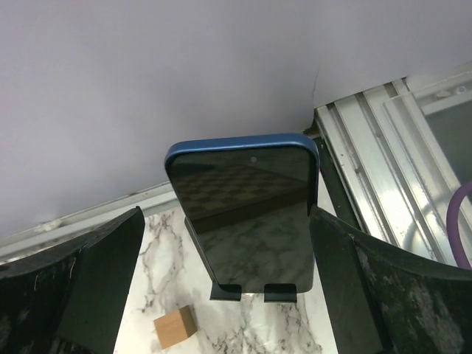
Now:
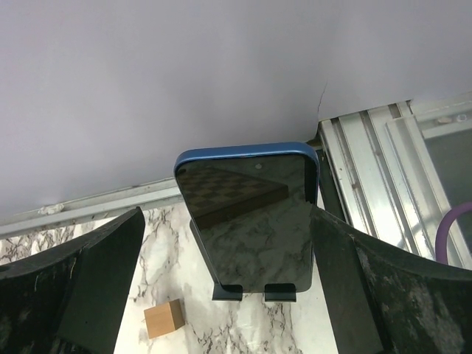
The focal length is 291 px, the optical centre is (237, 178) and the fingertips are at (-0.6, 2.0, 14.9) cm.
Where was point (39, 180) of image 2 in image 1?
[32, 197]
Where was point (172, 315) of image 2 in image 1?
[183, 322]
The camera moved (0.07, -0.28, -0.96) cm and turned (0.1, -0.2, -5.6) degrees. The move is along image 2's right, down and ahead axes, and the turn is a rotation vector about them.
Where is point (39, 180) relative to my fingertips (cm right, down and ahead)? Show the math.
In image 1: (32, 197)
Lens distortion: small
With the camera's turn undone = (32, 197) rotated by (-0.1, 0.2, 5.6) degrees = (33, 177)
Shift in x = 33 − 39 = -6 px, too small to triangulate
Depth ≈ 29.2 cm
Right of the camera ≈ -20.2 cm
Down from the camera ≈ 0.2 cm
From the fingertips = (right, down, depth) − fingertips = (-20.2, 0.2, 29.2) − (-0.6, 2.0, 14.9) = (-19.6, -1.8, 14.3) cm
Would closing now pinch that exact spot? no
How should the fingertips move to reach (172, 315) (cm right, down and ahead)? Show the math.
In image 1: (183, 322)
Lens distortion: small
With the camera's turn undone = (183, 322) rotated by (-0.1, 0.2, 5.6) degrees = (170, 317)
Shift in x = 170 − 172 = -2 px, too small to triangulate
Depth ≈ 25.1 cm
Right of the camera = (x − centre x) × depth ÷ focal length = (172 − 237) × 25.1 ÷ 291 = -5.6 cm
Down from the camera = (y − centre y) × depth ÷ focal length = (315 − 178) × 25.1 ÷ 291 = 11.8 cm
From the fingertips = (right, down, depth) − fingertips = (-5.6, 11.8, 25.1) − (-0.6, 2.0, 14.9) = (-5.0, 9.8, 10.2) cm
Would closing now pinch that exact spot? no
